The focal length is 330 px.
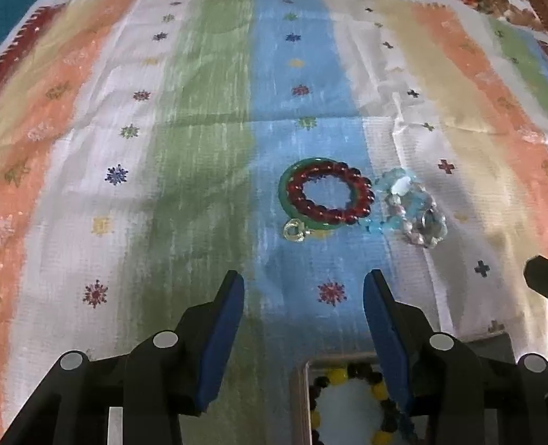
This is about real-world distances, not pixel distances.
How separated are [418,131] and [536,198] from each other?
0.174m

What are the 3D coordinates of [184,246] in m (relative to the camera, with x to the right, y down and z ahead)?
(-0.071, 0.020, 0.256)

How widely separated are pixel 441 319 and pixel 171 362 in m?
0.235

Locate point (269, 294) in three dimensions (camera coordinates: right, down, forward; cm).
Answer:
(-0.4, 5.4, 24.4)

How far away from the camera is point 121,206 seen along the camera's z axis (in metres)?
0.268

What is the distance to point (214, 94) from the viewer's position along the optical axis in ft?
1.128

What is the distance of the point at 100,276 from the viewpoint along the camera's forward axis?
235 mm

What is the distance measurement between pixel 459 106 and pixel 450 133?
0.211 feet

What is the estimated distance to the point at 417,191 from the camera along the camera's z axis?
0.292 meters

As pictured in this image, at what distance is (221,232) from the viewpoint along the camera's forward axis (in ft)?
0.876

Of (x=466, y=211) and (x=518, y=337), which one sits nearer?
(x=518, y=337)

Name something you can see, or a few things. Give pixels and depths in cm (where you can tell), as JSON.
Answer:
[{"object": "striped cloth", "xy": [190, 145], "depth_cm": 30.9}, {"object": "green ring", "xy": [328, 197]}, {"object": "yellow-and-dark bead bracelet", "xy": [330, 419]}]

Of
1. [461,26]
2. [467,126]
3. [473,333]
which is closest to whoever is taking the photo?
[473,333]

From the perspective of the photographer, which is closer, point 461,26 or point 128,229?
point 128,229

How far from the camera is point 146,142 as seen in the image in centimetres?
30.7

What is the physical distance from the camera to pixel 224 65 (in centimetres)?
36.7

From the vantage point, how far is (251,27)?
0.410 metres
